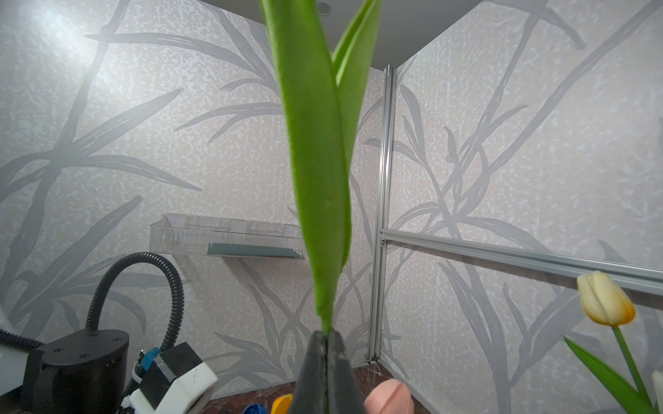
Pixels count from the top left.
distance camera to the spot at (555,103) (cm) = 42.6
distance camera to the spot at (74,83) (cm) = 52.0
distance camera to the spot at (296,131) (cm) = 7.3
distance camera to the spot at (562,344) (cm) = 39.6
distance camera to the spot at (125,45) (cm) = 55.5
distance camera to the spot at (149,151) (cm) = 57.5
